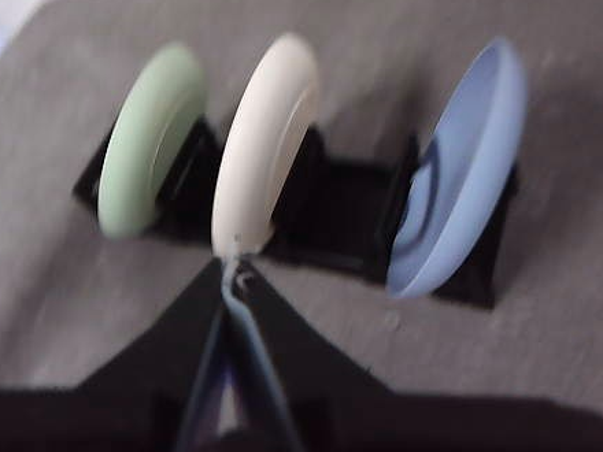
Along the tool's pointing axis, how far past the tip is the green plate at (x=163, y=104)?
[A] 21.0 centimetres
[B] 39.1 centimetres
[B] 39.1 centimetres
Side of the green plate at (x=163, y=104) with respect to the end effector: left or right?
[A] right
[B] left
[B] left
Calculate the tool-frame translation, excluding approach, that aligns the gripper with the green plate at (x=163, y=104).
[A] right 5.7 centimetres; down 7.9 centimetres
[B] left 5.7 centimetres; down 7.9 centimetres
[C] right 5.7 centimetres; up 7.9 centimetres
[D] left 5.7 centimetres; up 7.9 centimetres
[B] left 5.7 centimetres; down 7.9 centimetres
